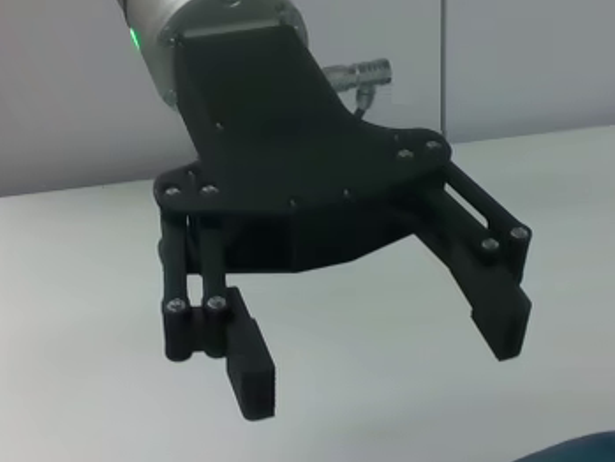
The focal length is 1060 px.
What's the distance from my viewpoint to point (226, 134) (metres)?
Approx. 0.357 metres.
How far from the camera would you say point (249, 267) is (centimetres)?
Approx. 34.5 centimetres.
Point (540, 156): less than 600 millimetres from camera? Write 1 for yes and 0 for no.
0
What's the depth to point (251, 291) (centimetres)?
Approx. 69.2 centimetres.
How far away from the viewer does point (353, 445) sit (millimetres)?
Approx. 544 millimetres.
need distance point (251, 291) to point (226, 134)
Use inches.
Approx. 13.5 inches.
